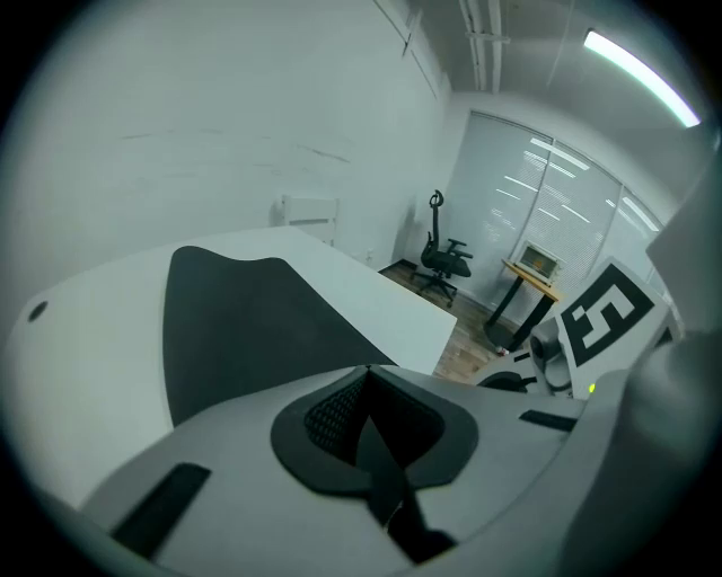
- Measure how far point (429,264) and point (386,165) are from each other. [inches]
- It comes to 47.2 inches.
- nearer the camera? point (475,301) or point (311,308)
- Looks like point (311,308).
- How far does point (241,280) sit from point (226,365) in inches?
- Approximately 6.7 inches.
